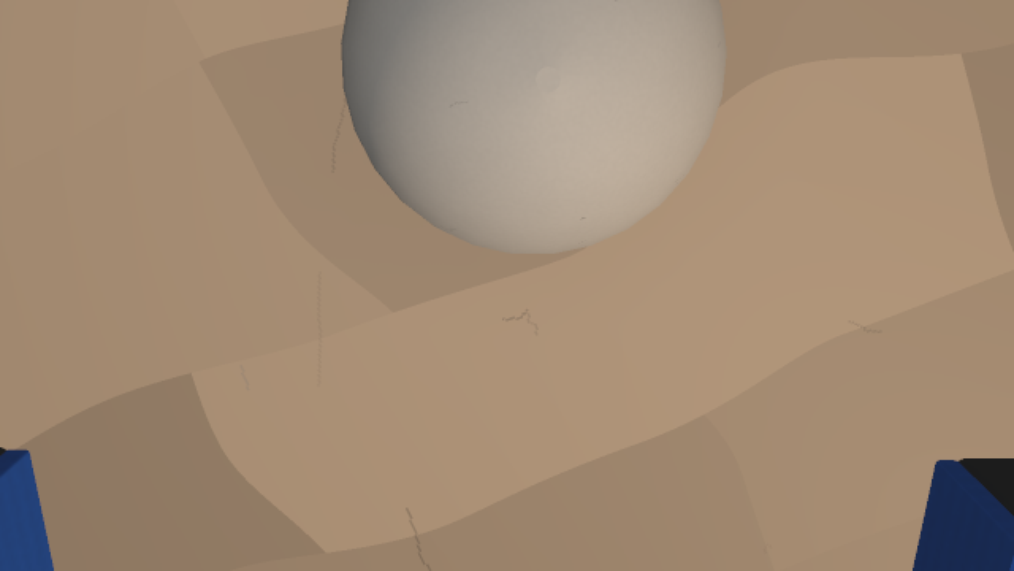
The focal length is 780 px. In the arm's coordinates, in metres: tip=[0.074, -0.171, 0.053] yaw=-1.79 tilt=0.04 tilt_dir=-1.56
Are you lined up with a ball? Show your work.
Ball: pixel (533, 110)
Spot straight below the gripper: (480, 247)
Offset right in the picture ≈ 0.007 m
Offset up in the picture ≈ 0.038 m
Picture right, in the arm's axes = (cos(yaw), sin(yaw)) = (cos(-1.79), sin(-1.79)) = (-0.217, -0.976)
Picture up, in the arm's axes = (-sin(yaw), cos(yaw)) = (0.976, -0.217)
Move = offset right × picture right + offset up × picture up = 0.007 × (-0.217, -0.976) + 0.038 × (0.976, -0.217) = (0.036, -0.015) m
Goal = tip + move = (0.074, -0.171) + (0.036, -0.015) = (0.110, -0.186) m
Distance to move = √(0.036² + (-0.015)²) = 0.039 m
Lined up (within 0.02 m)? 0.039 ≥ 0.02, so no
